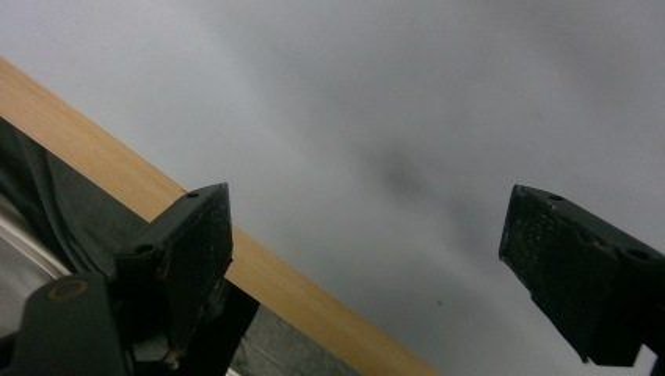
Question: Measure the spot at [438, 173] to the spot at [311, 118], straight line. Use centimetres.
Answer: ~6.0 cm

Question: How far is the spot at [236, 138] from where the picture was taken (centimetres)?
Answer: ~15.5 cm

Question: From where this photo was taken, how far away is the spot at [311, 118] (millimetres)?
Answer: ~147 mm

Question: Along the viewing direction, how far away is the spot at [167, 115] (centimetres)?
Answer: ~15.5 cm

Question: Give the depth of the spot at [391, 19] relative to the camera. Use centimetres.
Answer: ~13.0 cm

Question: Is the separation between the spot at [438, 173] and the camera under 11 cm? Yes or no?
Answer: No

